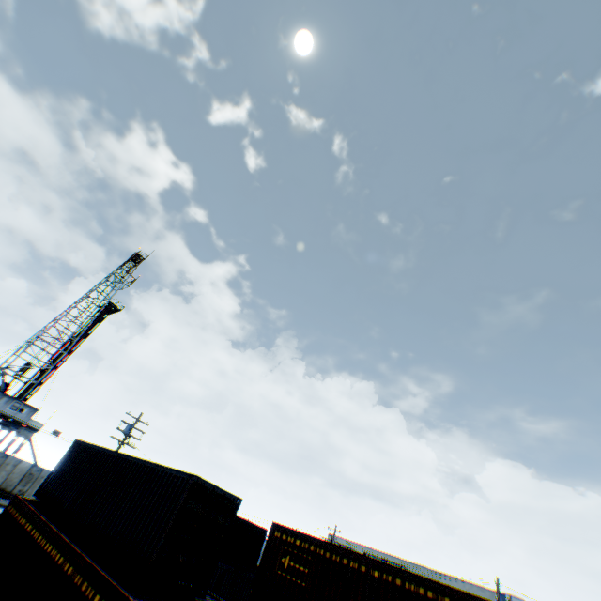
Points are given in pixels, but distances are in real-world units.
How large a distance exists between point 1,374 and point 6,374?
1.37ft

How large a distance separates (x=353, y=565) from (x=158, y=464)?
31.0 feet

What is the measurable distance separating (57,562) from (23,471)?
105 feet

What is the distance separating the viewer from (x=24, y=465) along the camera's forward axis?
105 feet

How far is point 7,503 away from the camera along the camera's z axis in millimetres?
28750

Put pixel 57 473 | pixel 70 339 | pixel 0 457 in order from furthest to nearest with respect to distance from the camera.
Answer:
pixel 70 339, pixel 0 457, pixel 57 473

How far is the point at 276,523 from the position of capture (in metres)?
16.0

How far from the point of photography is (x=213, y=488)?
11164 mm

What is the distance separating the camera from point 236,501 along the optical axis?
39.0 ft

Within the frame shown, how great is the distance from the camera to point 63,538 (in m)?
10.4

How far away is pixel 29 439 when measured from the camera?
3606 cm

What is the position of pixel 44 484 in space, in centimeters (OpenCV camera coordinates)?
(-1386, 995, 1628)

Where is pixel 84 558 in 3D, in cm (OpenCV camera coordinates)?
(-662, 791, 923)

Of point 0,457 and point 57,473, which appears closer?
point 57,473

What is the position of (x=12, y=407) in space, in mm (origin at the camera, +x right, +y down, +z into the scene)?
(-32985, 12215, 34438)

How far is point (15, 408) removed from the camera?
34.6 meters

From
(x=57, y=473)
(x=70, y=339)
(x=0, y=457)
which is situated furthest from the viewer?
(x=70, y=339)

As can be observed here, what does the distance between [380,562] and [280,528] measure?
5.56 metres

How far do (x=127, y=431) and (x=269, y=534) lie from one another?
15.5 metres

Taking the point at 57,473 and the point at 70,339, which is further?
the point at 70,339

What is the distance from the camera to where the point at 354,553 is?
13273mm

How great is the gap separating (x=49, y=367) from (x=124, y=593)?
44.1 metres
